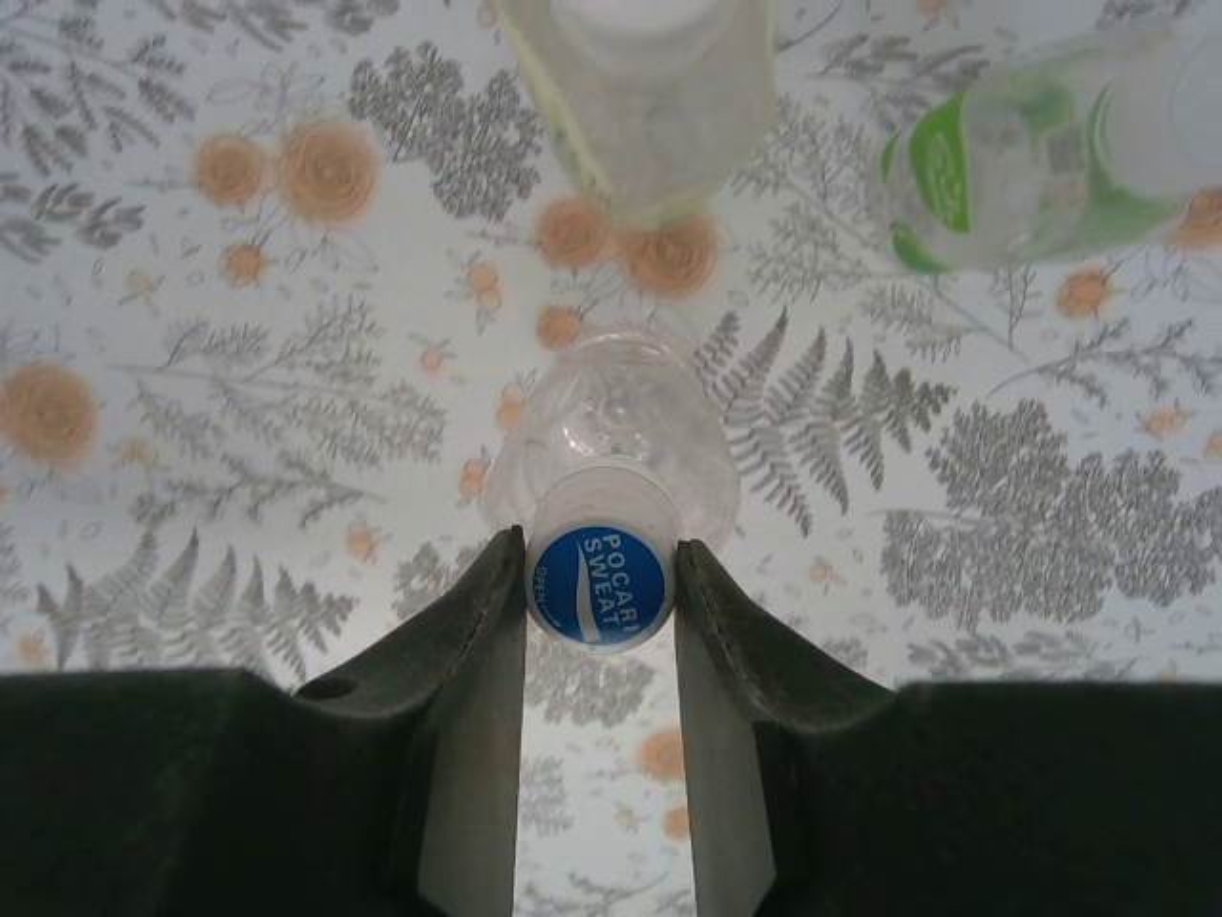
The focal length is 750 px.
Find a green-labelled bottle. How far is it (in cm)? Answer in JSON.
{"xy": [1012, 172], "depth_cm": 20.2}
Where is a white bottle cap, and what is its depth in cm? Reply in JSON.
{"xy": [598, 583], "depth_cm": 13.0}
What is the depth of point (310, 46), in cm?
30.3
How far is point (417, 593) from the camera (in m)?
0.354
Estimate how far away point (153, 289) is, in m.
0.327
